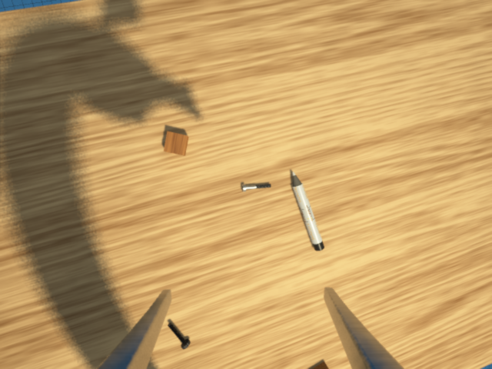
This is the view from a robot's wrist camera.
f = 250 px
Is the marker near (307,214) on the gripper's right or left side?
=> right
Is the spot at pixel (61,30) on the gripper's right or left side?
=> left
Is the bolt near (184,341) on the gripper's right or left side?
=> left
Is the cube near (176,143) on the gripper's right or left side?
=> left
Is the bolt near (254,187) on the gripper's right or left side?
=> right
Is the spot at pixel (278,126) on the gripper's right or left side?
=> right
